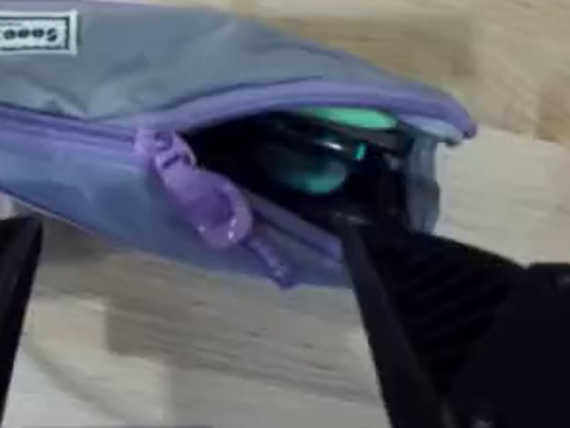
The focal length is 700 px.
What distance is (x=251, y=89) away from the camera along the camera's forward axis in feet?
0.73

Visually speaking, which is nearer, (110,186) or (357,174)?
(110,186)

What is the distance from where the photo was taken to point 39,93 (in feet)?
0.69

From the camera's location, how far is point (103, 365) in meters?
0.32

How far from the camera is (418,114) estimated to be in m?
0.23

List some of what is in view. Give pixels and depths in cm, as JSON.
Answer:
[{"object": "white label", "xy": [22, 31], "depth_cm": 23.6}, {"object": "green pen", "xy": [332, 141], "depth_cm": 26.4}, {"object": "bag", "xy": [135, 124], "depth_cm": 20.9}]

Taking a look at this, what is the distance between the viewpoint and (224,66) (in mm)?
228

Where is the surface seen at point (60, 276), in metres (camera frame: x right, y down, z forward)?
(-0.100, 0.028, 0.306)

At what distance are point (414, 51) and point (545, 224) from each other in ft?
0.33

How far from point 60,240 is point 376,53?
0.535 feet

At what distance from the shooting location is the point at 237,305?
1.061ft

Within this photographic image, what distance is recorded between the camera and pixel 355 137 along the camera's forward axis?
0.27 m

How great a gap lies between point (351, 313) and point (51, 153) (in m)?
0.17

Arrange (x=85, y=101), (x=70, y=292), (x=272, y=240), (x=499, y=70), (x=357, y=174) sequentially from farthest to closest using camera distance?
(x=499, y=70), (x=70, y=292), (x=357, y=174), (x=272, y=240), (x=85, y=101)

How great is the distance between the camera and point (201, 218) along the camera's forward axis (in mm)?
215

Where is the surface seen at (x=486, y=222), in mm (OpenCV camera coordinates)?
(90, 3, 339)

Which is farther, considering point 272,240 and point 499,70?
point 499,70

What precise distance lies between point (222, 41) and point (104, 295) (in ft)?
0.44
